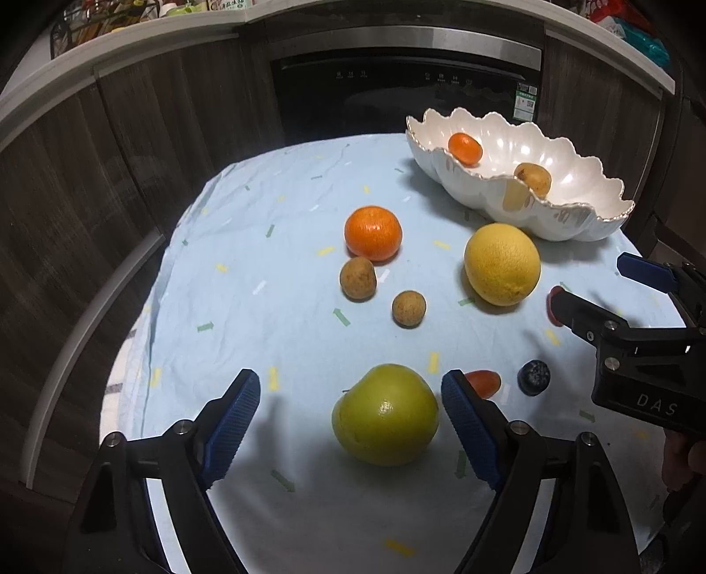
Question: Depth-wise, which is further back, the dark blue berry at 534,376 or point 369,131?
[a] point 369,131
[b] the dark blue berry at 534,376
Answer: a

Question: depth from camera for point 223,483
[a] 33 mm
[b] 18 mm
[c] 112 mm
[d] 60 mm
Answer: c

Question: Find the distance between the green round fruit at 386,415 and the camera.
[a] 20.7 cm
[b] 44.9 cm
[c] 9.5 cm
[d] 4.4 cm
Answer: c

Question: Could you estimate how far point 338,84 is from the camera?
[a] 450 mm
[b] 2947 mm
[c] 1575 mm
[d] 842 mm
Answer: a

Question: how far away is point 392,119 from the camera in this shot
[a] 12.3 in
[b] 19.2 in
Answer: b

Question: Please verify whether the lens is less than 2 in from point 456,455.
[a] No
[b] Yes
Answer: a

